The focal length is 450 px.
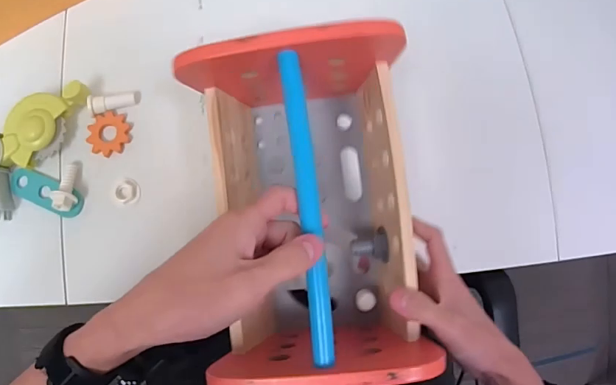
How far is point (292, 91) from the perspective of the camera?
0.314 m

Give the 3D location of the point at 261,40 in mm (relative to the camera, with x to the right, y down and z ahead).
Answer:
(-29, -106, 303)

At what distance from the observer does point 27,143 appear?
0.442 metres

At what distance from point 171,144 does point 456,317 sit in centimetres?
34.8

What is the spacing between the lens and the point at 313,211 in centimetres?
31.1

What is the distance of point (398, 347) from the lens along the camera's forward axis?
340 millimetres

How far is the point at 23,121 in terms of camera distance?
442mm

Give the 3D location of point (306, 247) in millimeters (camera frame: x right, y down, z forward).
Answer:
(-1, 35, 285)

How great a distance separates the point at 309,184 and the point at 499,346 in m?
0.211

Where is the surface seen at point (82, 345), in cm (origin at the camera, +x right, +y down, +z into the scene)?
(-14.1, 9.6, 25.0)

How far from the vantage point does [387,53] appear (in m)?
0.346

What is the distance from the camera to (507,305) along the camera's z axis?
0.497 meters

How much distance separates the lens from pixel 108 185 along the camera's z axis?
1.560 feet

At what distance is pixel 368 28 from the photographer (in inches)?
11.71
